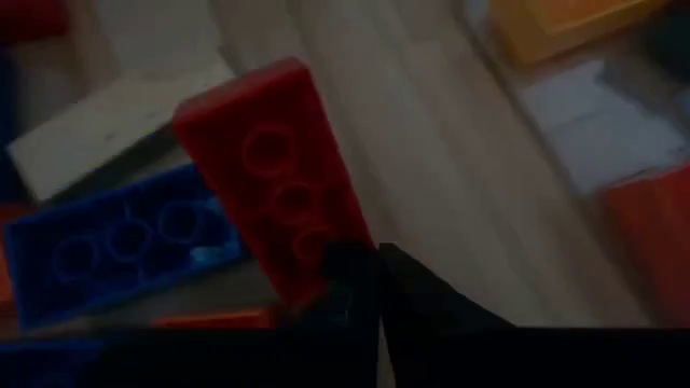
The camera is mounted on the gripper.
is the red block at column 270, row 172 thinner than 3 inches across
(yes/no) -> yes
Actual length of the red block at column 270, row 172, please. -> 2.0 inches
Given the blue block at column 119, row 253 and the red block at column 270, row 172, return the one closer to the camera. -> the red block
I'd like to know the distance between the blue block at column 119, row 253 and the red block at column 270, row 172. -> 2.4 inches
